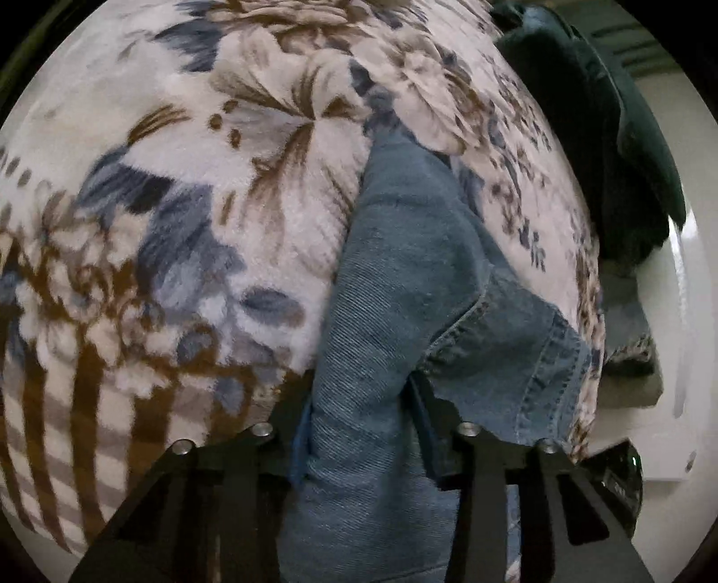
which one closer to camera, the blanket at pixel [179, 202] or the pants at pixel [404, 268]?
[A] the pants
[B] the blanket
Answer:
B
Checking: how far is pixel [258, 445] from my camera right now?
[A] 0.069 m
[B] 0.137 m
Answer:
A
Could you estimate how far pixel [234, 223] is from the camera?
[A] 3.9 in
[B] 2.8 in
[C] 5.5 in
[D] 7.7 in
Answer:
A
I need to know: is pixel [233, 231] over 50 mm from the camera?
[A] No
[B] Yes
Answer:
B
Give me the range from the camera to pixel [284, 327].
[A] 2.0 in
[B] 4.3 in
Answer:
B
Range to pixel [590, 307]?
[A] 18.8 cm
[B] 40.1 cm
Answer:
B
